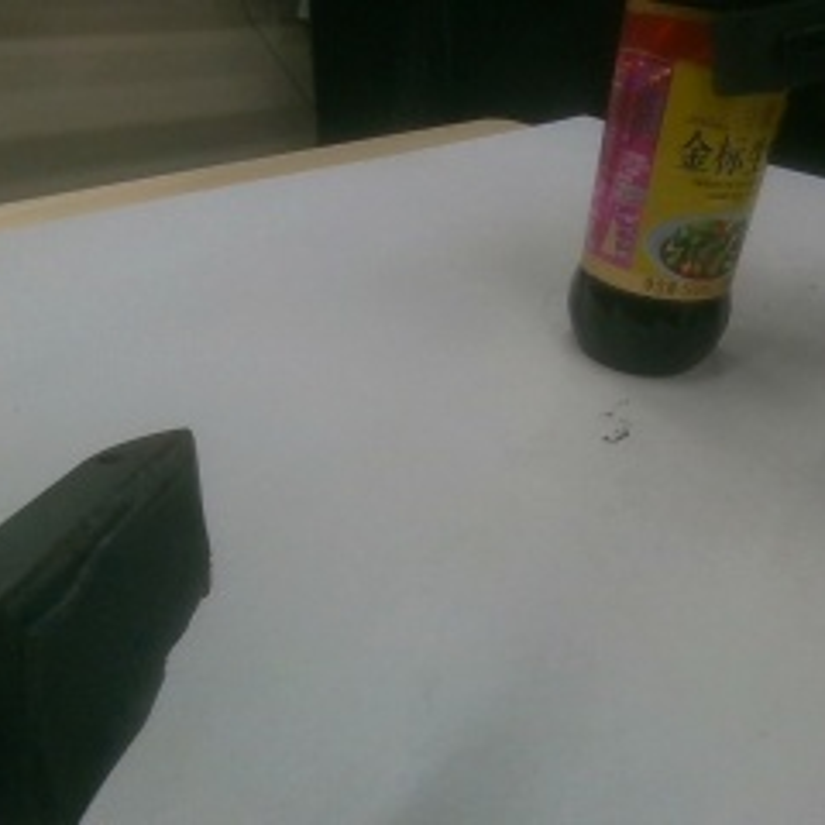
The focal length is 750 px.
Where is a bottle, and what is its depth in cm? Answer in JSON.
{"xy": [689, 139], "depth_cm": 25.5}
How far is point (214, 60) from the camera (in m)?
1.595
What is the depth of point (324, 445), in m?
0.249
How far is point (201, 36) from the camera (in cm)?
154.5
